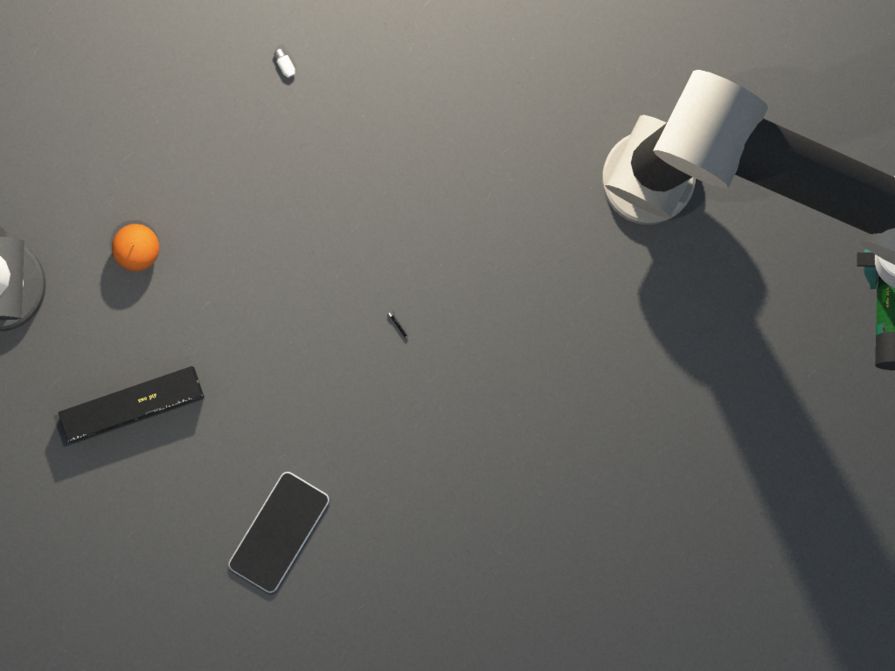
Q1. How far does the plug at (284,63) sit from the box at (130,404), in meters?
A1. 0.53

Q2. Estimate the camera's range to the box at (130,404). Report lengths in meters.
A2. 3.91

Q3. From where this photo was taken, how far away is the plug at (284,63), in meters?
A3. 3.96

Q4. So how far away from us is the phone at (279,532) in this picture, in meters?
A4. 3.93

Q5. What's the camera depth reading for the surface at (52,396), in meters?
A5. 3.95

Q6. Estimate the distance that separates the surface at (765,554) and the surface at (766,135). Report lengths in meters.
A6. 0.81

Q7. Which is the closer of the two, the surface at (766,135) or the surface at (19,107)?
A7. surface at (766,135)

